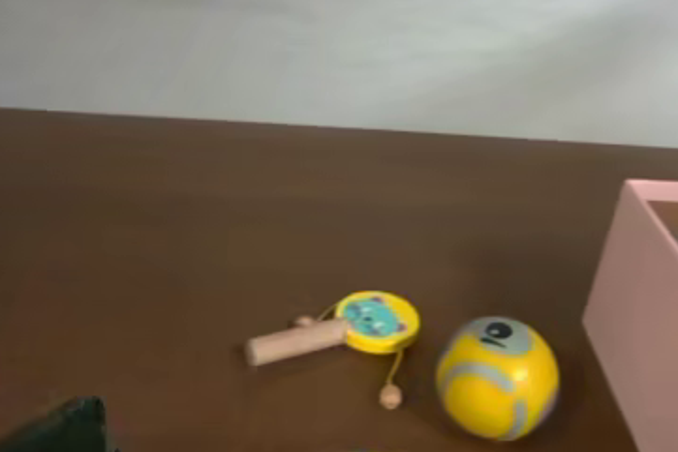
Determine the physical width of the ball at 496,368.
Best guess: 5.5 cm.
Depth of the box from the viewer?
Maybe 27.8 cm.
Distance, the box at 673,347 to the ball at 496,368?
About 8.2 cm.
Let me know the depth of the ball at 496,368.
The ball at 496,368 sits about 27.5 cm away.
